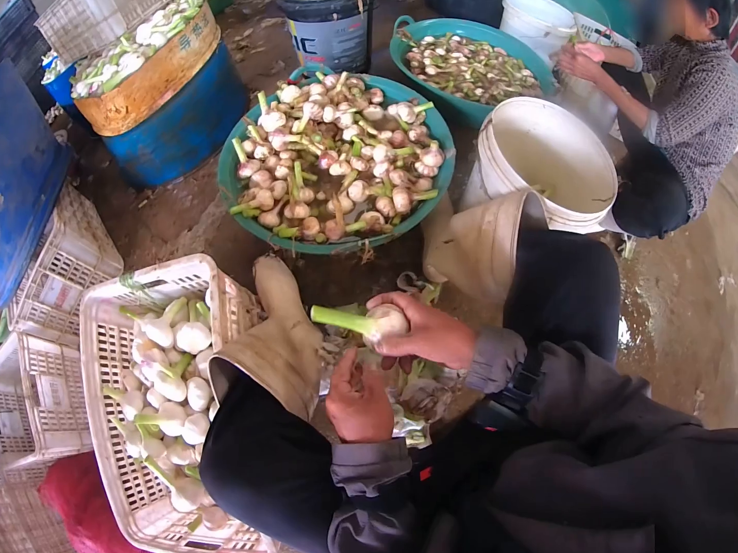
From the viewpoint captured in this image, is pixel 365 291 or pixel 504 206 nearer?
pixel 504 206

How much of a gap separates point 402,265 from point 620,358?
67.5cm

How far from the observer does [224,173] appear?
2.088ft

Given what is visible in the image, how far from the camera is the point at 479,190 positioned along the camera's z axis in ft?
1.907

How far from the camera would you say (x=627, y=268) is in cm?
71.8

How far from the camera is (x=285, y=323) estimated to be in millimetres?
573

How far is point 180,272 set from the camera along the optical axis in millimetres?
441

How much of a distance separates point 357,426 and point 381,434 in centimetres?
2.6

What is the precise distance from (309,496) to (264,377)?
15.6cm

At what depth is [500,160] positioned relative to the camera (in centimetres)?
46.6

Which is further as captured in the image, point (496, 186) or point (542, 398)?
point (496, 186)

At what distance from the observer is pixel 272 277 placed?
631 millimetres

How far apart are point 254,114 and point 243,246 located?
33.9 centimetres

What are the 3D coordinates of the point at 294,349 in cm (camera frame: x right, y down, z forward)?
(-12.8, 12.4, 51.8)

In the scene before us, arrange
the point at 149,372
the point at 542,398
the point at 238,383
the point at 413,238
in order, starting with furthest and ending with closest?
the point at 413,238 → the point at 149,372 → the point at 238,383 → the point at 542,398

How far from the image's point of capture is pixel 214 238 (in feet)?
2.450

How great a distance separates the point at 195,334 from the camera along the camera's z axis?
465mm

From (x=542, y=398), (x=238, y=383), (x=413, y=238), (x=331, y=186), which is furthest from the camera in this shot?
(x=413, y=238)

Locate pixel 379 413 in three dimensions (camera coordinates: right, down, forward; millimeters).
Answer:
(11, 142, 306)

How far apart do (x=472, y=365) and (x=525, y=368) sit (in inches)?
2.36

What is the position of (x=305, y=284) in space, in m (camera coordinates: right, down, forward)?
(-0.144, 0.018, 0.710)

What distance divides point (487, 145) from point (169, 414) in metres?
0.724

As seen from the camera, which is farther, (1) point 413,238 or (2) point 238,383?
(1) point 413,238
